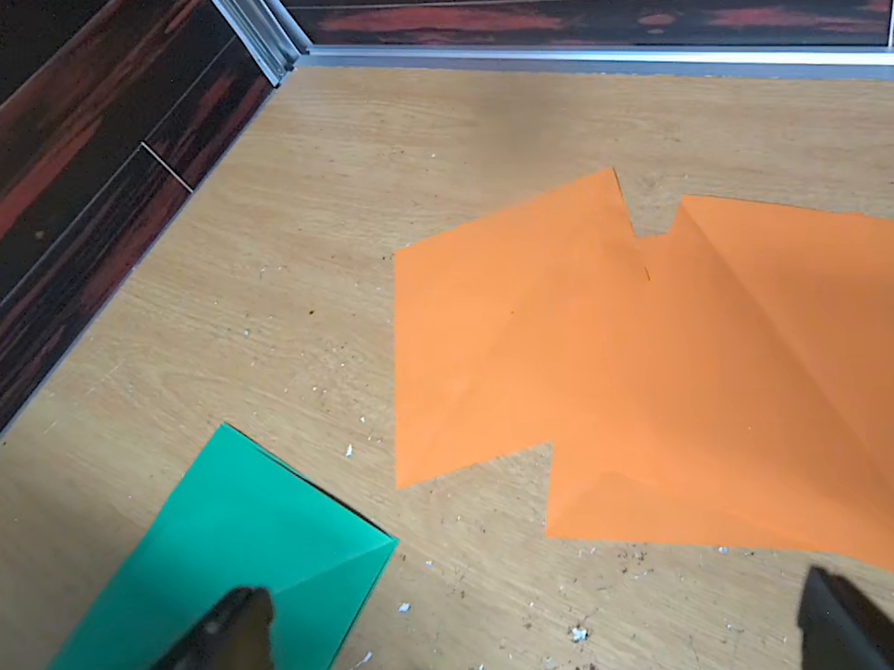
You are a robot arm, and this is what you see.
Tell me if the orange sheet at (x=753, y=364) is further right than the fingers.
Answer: Yes.
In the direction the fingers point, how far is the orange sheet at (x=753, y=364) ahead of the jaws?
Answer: ~0.235 m.
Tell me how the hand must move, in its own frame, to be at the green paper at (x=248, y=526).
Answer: Left 0.187 m, down 0.248 m, forward 0.235 m.
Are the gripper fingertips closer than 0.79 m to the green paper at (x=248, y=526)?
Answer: Yes.
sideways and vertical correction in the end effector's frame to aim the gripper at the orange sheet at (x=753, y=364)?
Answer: Right 0.132 m, down 0.122 m.
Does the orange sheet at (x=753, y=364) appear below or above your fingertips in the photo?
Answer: Above.
